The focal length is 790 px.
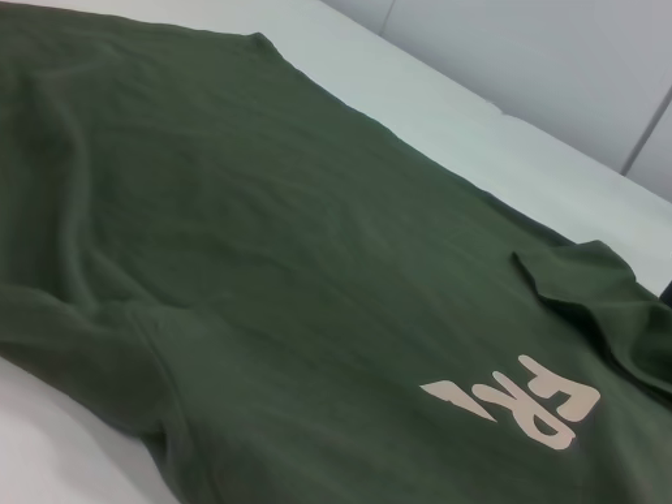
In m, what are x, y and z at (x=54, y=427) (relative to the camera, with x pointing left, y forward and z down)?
(0.098, 0.273, 0.061)

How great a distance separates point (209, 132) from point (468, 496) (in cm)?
32.5

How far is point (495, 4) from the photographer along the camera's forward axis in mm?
1015

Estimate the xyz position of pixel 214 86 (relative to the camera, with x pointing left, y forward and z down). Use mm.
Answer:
(97, 632, -132)

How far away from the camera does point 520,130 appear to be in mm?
928

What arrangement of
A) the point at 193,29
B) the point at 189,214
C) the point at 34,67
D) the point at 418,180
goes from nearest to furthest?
the point at 189,214
the point at 34,67
the point at 418,180
the point at 193,29

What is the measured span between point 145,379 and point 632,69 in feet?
2.67

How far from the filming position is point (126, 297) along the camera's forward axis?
33.1cm

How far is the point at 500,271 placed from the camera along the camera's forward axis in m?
0.54

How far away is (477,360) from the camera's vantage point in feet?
1.38

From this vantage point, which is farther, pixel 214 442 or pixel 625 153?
pixel 625 153

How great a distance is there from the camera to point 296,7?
1.04 m

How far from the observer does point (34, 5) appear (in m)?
0.61

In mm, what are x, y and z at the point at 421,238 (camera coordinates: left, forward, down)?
(-57, 532, -9)

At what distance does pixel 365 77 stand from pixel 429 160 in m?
0.22

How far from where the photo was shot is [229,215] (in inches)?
17.87

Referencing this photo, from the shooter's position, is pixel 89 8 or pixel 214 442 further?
pixel 89 8

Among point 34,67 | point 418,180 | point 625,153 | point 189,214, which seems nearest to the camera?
point 189,214

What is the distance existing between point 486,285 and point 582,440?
0.14 m

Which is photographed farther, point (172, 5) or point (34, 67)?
point (172, 5)

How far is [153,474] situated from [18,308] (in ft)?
0.25

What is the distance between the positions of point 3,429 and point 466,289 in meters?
0.30

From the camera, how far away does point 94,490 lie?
0.843ft
